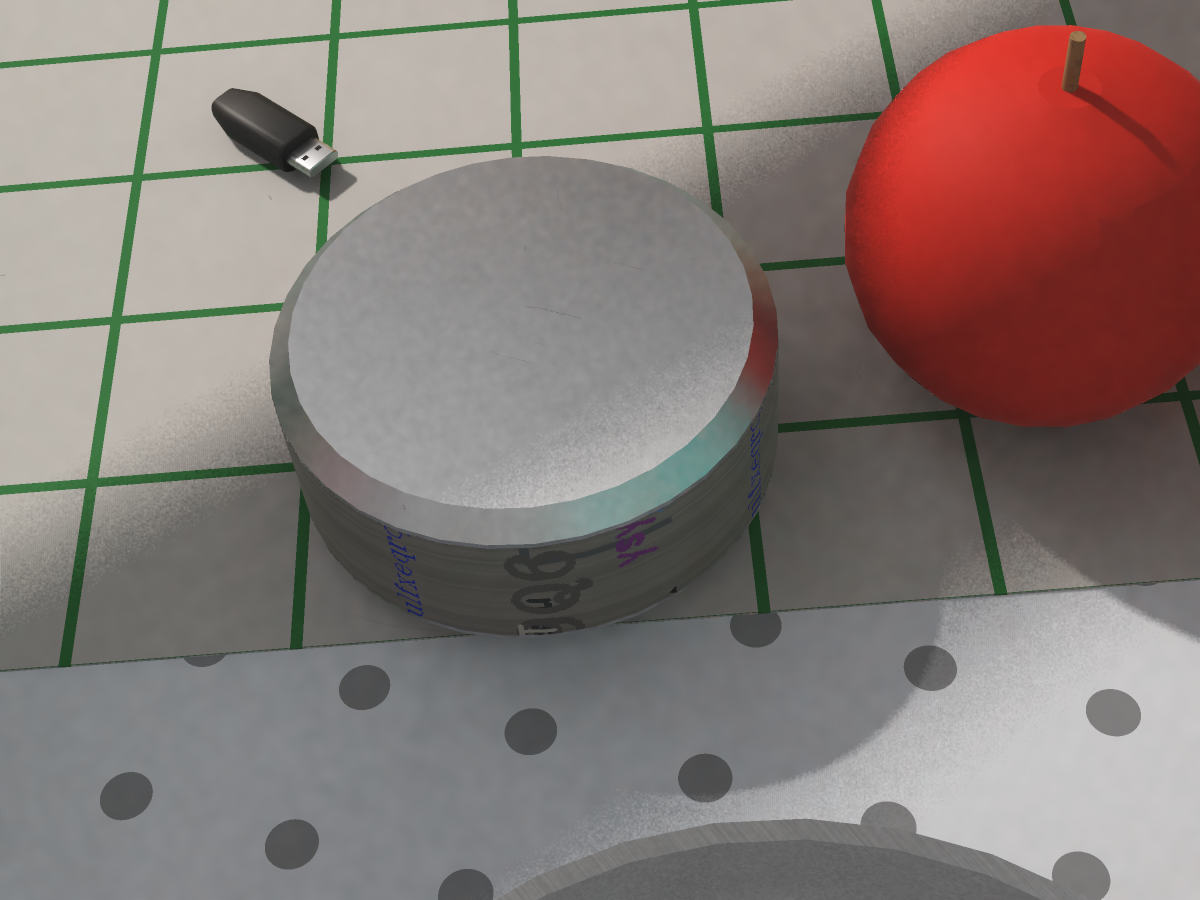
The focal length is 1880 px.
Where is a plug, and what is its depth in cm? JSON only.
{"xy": [272, 132], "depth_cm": 38.2}
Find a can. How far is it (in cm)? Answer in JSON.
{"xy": [530, 394], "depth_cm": 29.9}
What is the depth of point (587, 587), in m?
0.30
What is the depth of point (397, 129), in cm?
39.1
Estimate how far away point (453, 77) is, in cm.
40.0
